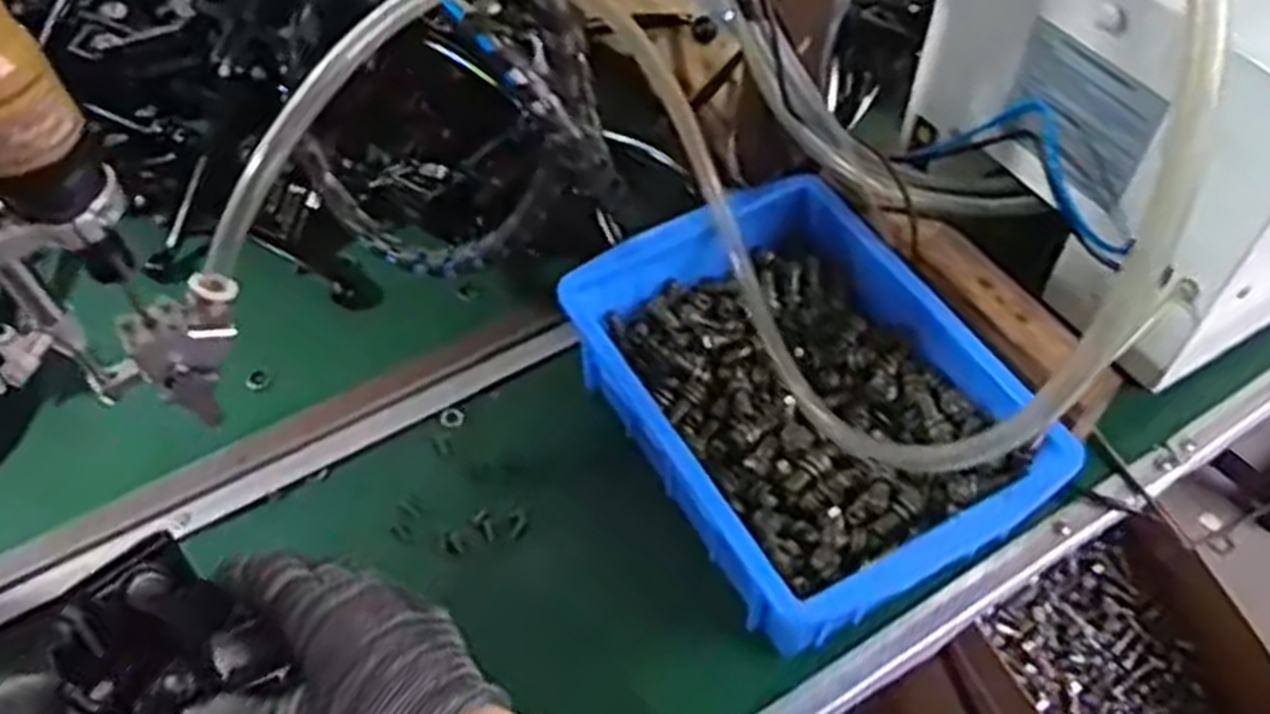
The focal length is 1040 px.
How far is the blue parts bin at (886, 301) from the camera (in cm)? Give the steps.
Opposite edges: (691, 211), (933, 575)
True size ≈ 24.4 cm
Size in the image = √((933 - 691)² + (575 - 211)²) = 437 px
Distance = focal length × true size / size in the image = 1040 × 24.4 / 437 = 58.1 cm
